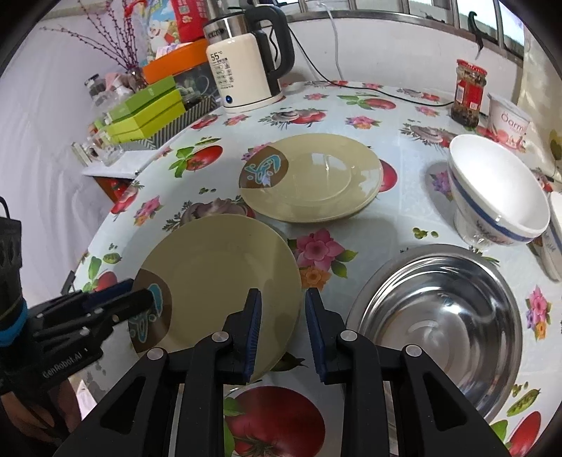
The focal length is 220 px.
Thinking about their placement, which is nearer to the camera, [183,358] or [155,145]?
[183,358]

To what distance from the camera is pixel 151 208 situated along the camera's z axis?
0.267 metres

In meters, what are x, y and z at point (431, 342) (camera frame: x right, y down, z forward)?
(0.105, 0.072, 0.111)

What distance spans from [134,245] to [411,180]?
1.116ft

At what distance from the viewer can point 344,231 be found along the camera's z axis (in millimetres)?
181

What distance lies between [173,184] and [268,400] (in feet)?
0.978

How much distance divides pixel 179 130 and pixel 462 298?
59.5 centimetres

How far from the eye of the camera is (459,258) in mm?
103

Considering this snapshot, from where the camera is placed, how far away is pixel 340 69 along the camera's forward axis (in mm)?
457

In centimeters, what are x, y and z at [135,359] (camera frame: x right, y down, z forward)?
(-13.5, 11.3, 14.5)

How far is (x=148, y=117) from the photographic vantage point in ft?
1.267

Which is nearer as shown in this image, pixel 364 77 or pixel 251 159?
pixel 251 159

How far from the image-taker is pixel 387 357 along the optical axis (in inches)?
2.56

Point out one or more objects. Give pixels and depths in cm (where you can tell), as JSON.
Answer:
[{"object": "white bowl", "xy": [498, 190]}, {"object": "steel bowl", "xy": [442, 316], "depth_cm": 11.6}, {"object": "tablecloth", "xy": [372, 231], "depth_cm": 17.5}]

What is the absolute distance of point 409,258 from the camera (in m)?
0.113

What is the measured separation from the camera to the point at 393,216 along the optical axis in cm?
17.9

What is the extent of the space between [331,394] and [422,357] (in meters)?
0.081

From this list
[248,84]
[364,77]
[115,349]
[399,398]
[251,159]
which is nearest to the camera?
[399,398]
